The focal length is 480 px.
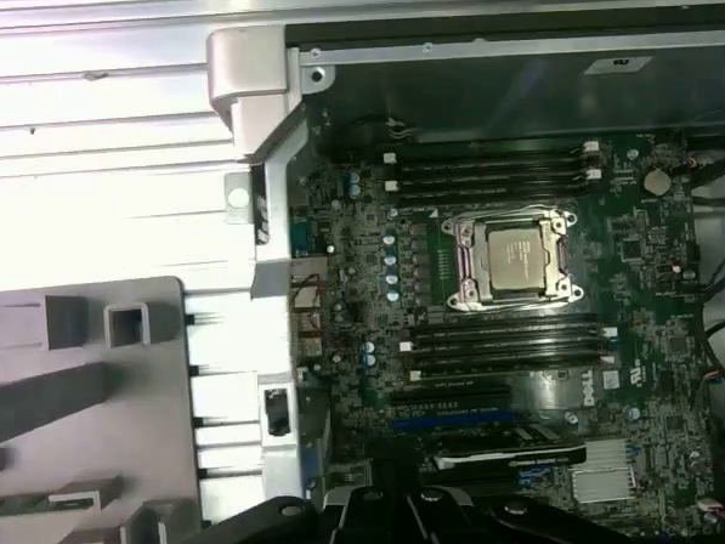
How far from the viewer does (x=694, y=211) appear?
363mm

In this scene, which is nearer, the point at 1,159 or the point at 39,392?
the point at 39,392

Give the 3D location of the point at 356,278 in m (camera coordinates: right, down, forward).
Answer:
(-0.005, 0.005, 0.356)

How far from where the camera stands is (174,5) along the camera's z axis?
0.382 meters

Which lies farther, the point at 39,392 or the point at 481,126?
the point at 481,126

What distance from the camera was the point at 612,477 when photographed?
1.124 feet

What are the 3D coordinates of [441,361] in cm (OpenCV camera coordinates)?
(5.8, 6.6, 35.3)

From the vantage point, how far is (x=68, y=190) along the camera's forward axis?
14.75 inches

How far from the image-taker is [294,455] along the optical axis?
0.201m

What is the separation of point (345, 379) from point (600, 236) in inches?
8.66

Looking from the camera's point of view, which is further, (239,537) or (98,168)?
(98,168)

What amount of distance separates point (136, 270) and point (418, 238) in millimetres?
219

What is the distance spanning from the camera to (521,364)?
0.355m

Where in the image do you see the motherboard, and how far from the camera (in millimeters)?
(656, 287), 360 millimeters

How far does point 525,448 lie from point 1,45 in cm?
48.5

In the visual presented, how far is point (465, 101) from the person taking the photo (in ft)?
0.938

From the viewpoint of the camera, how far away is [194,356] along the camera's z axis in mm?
369

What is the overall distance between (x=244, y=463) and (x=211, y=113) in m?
0.273
